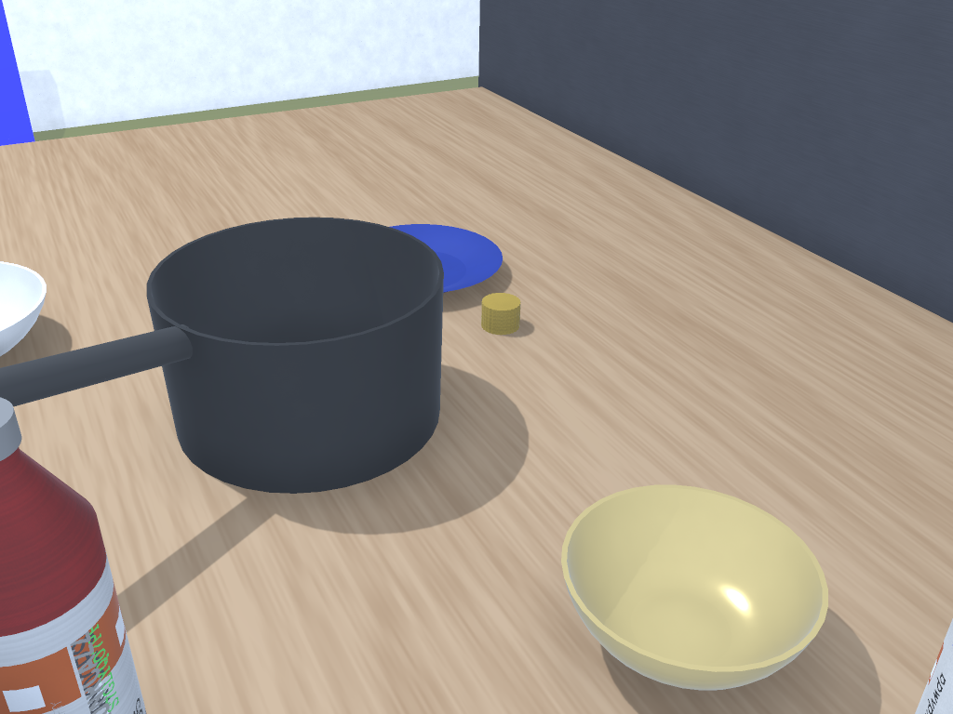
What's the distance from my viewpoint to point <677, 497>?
It's about 54.6 cm away.

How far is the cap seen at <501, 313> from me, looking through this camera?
Around 78.8 cm.

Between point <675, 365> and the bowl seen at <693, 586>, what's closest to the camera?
The bowl seen at <693, 586> is closest.

